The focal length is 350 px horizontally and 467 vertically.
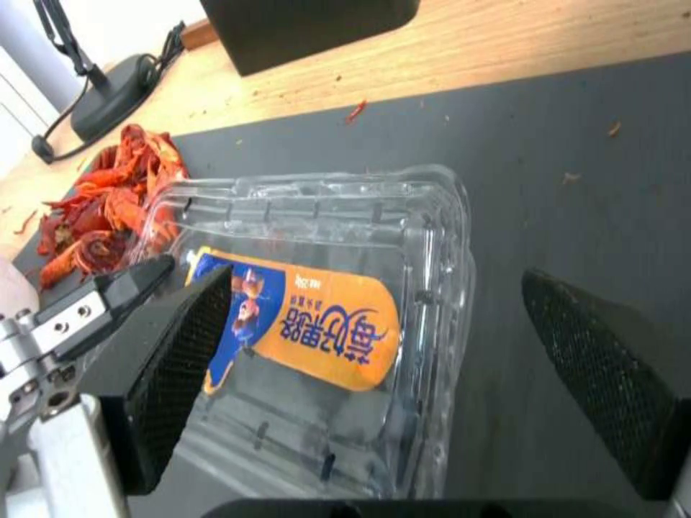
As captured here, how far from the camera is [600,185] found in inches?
6.91

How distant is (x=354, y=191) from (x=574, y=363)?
16.9 cm

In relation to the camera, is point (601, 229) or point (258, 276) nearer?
point (601, 229)

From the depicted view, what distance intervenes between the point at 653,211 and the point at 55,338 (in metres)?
0.28

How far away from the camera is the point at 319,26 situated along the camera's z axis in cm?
35.5

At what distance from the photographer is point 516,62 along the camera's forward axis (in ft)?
0.81

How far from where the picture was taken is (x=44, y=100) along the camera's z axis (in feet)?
2.44

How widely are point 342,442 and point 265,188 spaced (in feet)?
0.57

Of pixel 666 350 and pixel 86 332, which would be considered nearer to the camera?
pixel 666 350

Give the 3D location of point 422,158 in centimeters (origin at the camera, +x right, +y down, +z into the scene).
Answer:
(5.1, -5.4, 23.4)

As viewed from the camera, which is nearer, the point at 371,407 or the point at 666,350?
the point at 666,350

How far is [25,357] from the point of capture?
5.95 inches

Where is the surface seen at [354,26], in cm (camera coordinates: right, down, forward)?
(0.7, -18.0, 34.6)

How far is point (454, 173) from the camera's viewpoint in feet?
0.71

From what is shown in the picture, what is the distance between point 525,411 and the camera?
0.14 m

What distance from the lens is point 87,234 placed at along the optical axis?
12.49 inches

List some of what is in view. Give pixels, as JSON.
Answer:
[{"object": "lid", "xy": [317, 288]}]

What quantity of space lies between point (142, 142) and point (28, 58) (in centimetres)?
57.4
